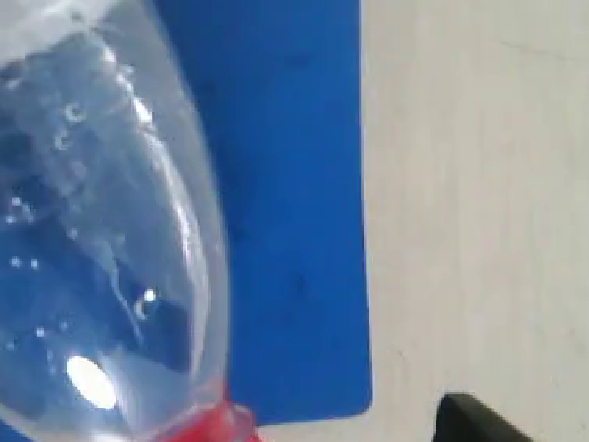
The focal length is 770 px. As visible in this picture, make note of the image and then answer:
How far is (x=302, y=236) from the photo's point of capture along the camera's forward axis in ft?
0.595

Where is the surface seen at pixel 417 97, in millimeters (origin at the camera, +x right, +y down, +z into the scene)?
(33, -33, 213)

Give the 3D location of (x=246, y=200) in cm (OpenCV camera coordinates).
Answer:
(-1.1, -0.5, 17.8)

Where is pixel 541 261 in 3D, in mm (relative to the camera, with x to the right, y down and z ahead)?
(67, 11, 218)

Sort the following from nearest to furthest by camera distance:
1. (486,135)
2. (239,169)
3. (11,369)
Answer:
(11,369) → (239,169) → (486,135)

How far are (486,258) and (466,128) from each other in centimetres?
3.6

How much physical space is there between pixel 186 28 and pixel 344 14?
0.128 feet

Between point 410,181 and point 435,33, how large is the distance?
1.67 inches

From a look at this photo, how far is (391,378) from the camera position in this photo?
0.655 ft

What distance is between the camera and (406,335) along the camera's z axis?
0.203 metres

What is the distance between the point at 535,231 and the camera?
219 mm

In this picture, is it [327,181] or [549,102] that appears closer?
[327,181]

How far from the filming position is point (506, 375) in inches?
8.27

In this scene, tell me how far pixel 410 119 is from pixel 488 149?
24 mm

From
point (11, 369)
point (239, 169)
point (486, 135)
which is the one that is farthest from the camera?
point (486, 135)

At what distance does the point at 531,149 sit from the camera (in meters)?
0.222

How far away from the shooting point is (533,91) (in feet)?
0.738

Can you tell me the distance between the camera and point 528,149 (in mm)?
222

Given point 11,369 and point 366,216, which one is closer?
point 11,369

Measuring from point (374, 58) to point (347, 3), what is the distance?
24 mm

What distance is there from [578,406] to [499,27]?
10.6 centimetres

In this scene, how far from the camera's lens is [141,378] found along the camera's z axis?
12.5 centimetres

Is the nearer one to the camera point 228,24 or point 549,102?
point 228,24
